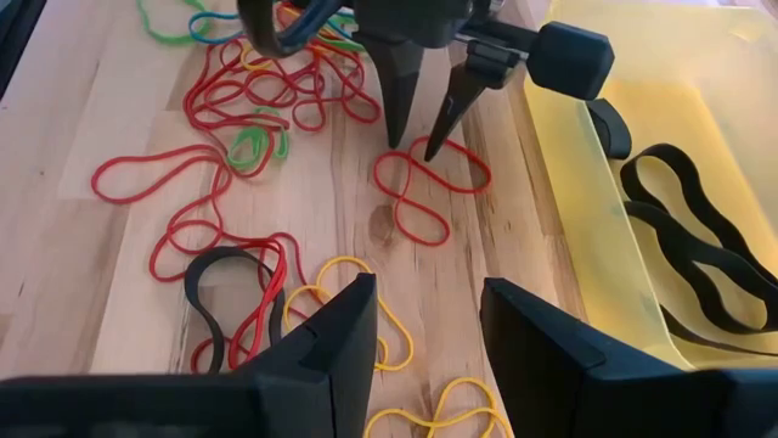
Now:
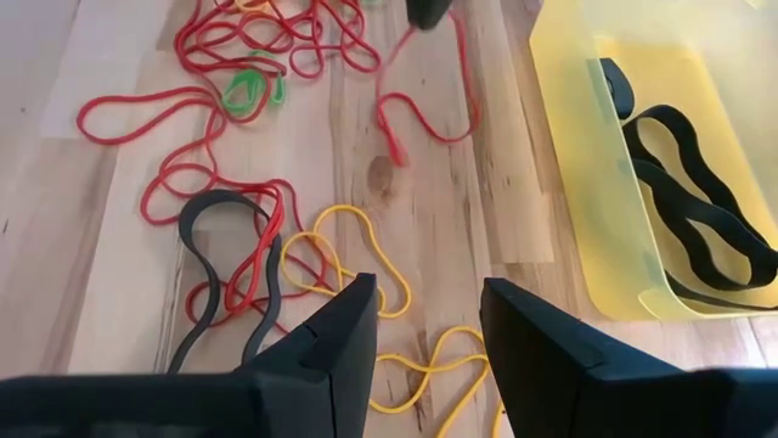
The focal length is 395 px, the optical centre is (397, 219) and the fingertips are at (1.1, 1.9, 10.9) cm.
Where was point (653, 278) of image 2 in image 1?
[650, 318]
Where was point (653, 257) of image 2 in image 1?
[649, 297]
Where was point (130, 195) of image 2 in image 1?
[140, 253]
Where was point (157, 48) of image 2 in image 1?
[167, 108]
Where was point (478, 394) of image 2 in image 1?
out of view
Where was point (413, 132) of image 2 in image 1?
[414, 180]
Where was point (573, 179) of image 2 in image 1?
[573, 222]
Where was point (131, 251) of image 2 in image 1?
[139, 309]
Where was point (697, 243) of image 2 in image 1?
[706, 287]
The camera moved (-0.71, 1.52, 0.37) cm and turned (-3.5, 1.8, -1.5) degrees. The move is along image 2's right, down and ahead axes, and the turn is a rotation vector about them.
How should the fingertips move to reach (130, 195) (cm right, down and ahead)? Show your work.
In image 1: (140, 253)
Lens distortion: small
Without the rotation = (140, 253) rotated by (3.5, -1.8, 1.5) degrees = (122, 222)
Parallax in y = 222 - 195 = 27 px
Pixels from centre = 222 - 219 = 3 px
Depth = (focal length · move down - pixels from centre · move ahead) / parallax = (395 · 1.52 - 3 · 0.37) / 27 = (600.4 - 1.11) / 27 = 599.29 / 27 = 22.2 cm
Right of the camera ≈ -15.2 cm
Down from the camera ≈ -1.4 cm
Offset = (right, down, depth) - fingertips = (-15.2, -1.4, 22.2) - (1.1, 1.9, 10.9) = (-16.3, -3.3, 11.3) cm
Would closing now pinch that exact spot? no
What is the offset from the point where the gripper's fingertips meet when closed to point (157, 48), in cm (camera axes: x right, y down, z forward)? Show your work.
In image 1: (167, 108)
Lens distortion: small
Without the rotation = (167, 108) rotated by (3.5, -1.8, 1.5) degrees = (149, 73)
Parallax in y = 73 - 48 = 25 px
Pixels from centre = 73 - 219 = -146 px
Depth = (focal length · move down - pixels from centre · move ahead) / parallax = (395 · 1.52 - (-146) · 0.37) / 25 = (600.4 - (-54.02)) / 25 = 654.42 / 25 = 26.2 cm
Right of the camera ≈ -16.1 cm
Down from the camera ≈ -11.5 cm
Offset = (right, down, depth) - fingertips = (-16.1, -11.5, 26.2) - (1.1, 1.9, 10.9) = (-17.2, -13.4, 15.3) cm
Would closing now pinch that exact spot? no
